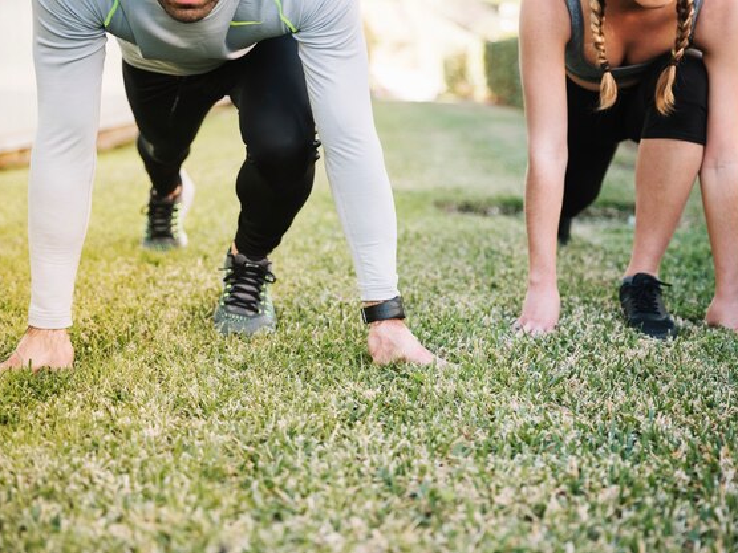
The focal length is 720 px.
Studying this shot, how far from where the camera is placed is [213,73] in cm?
207

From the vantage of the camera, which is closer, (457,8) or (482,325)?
(482,325)

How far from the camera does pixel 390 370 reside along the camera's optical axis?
173 cm

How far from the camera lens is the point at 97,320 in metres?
2.12

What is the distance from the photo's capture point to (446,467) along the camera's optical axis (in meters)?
1.32

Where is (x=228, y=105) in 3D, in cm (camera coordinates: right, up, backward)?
(-276, 337, -1427)

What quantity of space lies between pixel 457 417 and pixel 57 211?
100 centimetres

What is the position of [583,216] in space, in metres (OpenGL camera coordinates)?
(1.30, 0.36, -4.35)

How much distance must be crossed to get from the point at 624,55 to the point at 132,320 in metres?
1.72

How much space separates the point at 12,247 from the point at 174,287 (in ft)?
3.58

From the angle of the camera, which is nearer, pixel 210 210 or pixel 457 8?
pixel 210 210

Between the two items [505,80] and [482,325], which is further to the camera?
[505,80]

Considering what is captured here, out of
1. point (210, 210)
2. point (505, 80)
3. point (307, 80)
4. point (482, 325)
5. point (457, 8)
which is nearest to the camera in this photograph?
point (307, 80)

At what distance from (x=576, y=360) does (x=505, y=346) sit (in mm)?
189

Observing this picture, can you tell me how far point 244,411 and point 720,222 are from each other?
1.60 m

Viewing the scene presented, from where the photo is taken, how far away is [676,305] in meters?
2.44

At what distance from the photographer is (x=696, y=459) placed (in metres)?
1.35

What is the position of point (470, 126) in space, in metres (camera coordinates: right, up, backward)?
(1.61, 2.37, -11.39)

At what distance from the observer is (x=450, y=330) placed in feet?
6.73

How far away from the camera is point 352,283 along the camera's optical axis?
8.51 feet

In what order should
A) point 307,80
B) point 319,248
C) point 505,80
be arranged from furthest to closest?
1. point 505,80
2. point 319,248
3. point 307,80

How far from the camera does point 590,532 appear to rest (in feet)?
3.77

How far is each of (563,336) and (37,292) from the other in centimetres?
136
